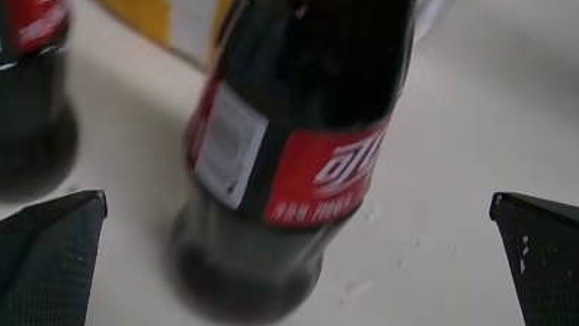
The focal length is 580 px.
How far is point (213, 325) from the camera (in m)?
0.21
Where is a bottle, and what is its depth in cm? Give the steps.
Position in the image: (287, 127)
Edge pixels: (222, 28), (400, 86)
Apparent size = sqrt((400 - 222)**2 + (86 - 28)**2) = 187 px
Real size ~ 4.7 cm
Distance from the camera = focal length * real size / apparent size = 580 * 4.7 / 187 = 14.6 cm
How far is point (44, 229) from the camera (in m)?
0.08
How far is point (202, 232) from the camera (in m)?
0.18
